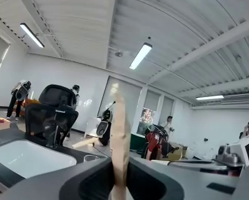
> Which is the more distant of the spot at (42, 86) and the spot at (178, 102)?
The spot at (178, 102).
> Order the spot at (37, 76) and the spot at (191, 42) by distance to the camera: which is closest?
The spot at (191, 42).
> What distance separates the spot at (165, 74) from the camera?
10.0 feet.
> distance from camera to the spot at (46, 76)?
10.3 feet.
